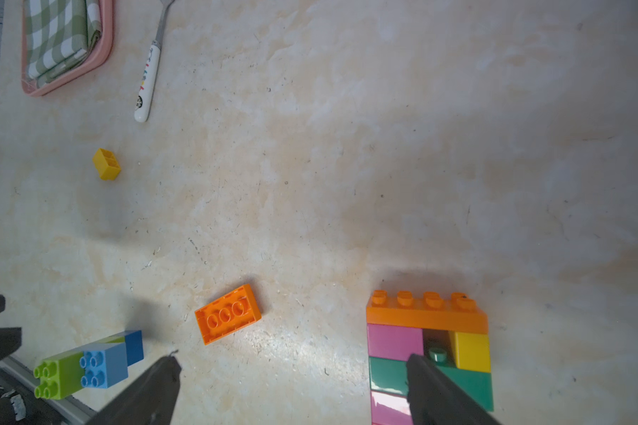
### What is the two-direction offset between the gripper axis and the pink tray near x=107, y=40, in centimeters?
It's 24.1 cm left and 15.0 cm up in the gripper's frame.

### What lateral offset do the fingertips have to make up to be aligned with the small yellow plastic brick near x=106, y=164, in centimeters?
22.8 cm left.

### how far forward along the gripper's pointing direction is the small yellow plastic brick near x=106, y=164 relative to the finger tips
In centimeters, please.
It's 22.5 cm.

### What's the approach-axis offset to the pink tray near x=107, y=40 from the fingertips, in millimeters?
309 mm.

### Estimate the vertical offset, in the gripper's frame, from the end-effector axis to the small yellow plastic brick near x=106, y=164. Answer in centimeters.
Move the gripper 2.1 cm up.

